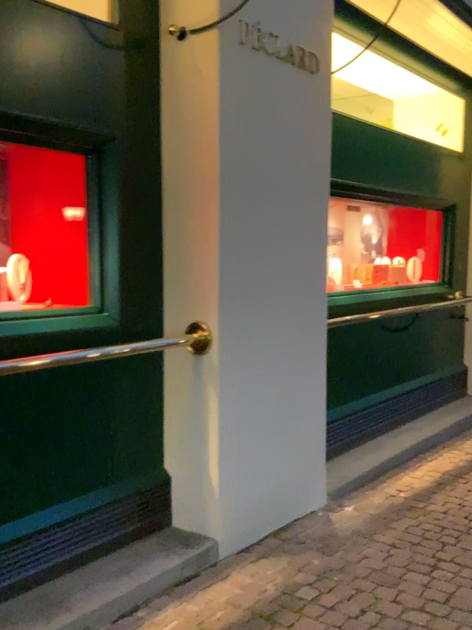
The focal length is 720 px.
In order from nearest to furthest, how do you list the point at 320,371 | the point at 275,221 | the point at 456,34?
the point at 275,221
the point at 320,371
the point at 456,34

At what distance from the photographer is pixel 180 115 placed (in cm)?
313

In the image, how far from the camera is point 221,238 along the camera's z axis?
311 centimetres

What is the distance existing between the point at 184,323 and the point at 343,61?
7.88 ft

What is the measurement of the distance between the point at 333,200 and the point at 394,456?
5.63ft

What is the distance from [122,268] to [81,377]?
1.68ft

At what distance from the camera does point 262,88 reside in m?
3.30

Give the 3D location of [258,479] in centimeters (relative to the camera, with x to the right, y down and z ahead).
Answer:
(11, 79, 346)

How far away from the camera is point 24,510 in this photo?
2684 mm

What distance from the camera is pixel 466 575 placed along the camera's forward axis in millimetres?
3101

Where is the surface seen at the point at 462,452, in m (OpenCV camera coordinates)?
(1.54, 0.94, 4.91)

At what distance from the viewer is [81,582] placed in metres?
2.71

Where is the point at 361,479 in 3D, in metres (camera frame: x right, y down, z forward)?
(0.75, 0.99, 4.31)

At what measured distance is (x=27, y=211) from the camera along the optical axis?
3.22m

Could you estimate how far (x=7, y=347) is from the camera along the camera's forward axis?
2.61 metres

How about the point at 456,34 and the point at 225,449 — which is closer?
the point at 225,449

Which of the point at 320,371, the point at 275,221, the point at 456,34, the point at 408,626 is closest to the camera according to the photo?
the point at 408,626

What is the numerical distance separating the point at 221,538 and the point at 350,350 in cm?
197

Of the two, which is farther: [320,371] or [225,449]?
[320,371]

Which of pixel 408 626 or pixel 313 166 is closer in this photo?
pixel 408 626

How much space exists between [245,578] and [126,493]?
62 centimetres

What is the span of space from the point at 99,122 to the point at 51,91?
0.24 m

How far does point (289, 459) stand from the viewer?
3.66m
